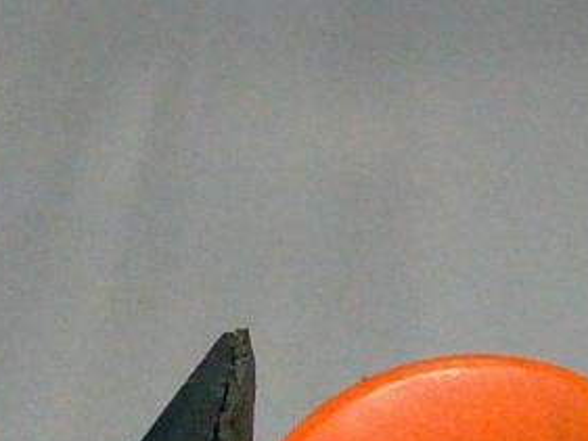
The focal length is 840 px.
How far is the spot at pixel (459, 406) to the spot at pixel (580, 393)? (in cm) Roughly 1 cm
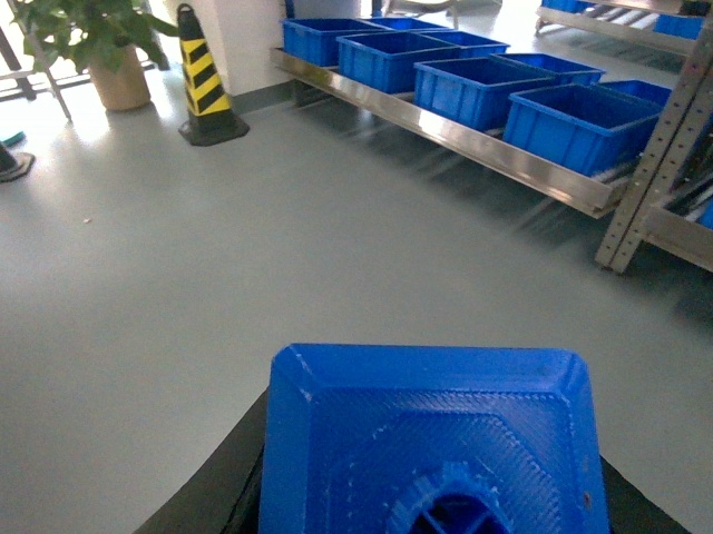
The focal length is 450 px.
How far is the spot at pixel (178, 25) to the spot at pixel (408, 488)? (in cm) Roughly 245 cm
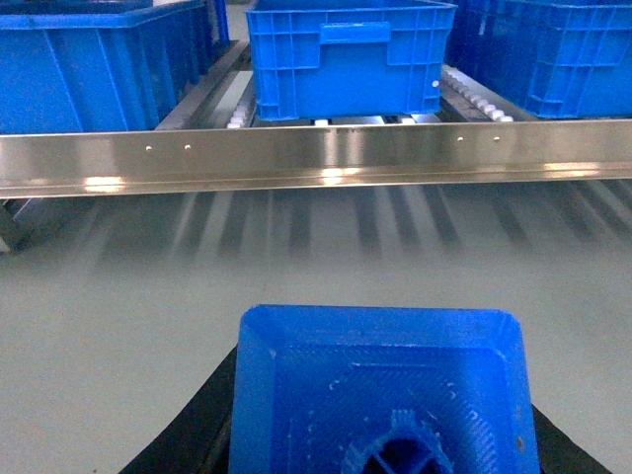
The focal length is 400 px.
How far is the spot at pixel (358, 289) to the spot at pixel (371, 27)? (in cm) Roughly 50 cm
